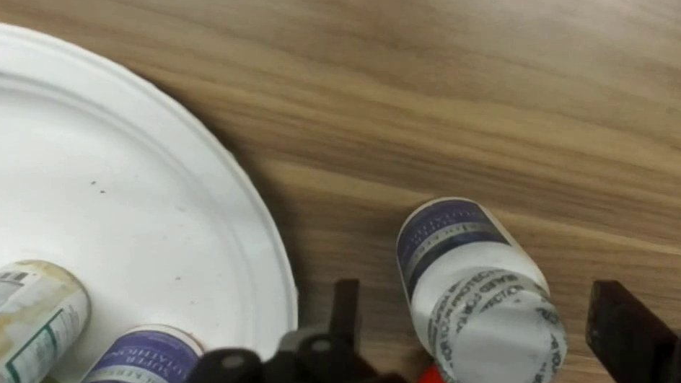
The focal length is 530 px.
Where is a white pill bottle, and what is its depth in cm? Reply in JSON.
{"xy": [490, 332], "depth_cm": 15.2}
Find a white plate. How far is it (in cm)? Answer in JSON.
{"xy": [77, 176], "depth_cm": 21.0}
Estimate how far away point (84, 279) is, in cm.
22.7
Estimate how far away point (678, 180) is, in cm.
22.9
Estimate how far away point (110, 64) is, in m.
0.179
